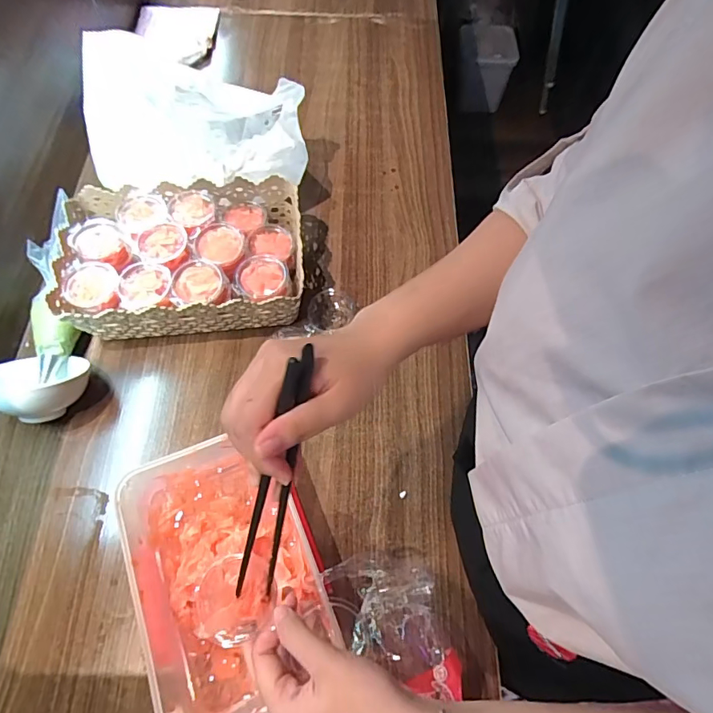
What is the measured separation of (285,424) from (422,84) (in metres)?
0.827

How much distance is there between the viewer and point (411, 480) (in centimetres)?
54.4

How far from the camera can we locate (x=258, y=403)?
0.267m

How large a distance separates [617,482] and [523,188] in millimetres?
289

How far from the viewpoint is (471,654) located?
459 millimetres

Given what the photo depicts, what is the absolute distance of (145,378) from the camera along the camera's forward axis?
1.994 feet

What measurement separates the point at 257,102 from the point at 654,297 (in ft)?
2.115

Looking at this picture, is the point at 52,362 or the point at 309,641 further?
the point at 52,362

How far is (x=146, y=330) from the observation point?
600 millimetres

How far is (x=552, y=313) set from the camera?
223 mm

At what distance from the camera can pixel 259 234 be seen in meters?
0.622

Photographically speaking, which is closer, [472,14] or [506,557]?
[506,557]

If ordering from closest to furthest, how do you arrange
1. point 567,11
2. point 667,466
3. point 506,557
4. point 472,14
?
point 667,466 < point 506,557 < point 567,11 < point 472,14

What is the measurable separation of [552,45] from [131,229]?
2.165 meters

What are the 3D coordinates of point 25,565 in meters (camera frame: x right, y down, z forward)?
(-0.359, 0.229, 0.506)

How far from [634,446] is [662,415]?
0.018 meters

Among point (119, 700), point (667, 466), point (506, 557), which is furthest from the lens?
point (119, 700)

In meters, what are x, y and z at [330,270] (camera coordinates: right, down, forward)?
(-0.036, -0.123, 0.677)

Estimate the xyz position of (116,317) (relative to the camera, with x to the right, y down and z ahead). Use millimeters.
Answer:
(-278, -44, 550)

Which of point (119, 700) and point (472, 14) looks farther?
point (472, 14)

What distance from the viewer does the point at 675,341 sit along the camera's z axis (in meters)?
0.182

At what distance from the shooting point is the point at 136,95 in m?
0.680

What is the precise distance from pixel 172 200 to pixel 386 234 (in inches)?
11.82
